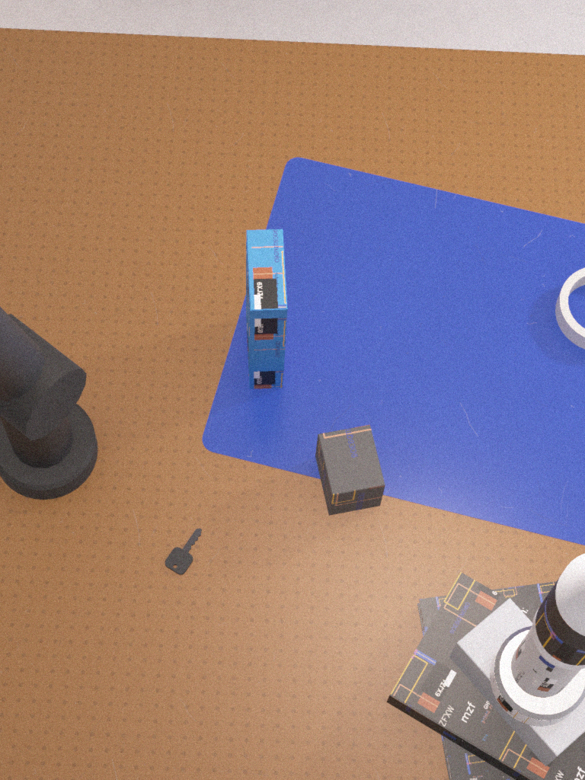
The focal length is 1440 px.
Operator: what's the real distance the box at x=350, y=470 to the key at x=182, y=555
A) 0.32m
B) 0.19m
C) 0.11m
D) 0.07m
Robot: B
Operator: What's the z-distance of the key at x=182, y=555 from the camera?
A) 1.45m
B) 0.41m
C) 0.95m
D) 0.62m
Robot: A
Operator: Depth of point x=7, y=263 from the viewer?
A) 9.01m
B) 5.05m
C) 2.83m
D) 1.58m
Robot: D
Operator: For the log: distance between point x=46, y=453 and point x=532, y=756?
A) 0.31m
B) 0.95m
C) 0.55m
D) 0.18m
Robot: C
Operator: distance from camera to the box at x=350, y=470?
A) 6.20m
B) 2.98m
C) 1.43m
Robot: C
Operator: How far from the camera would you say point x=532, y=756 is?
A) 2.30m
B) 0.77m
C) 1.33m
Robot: C
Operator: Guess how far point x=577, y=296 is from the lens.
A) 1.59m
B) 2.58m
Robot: A
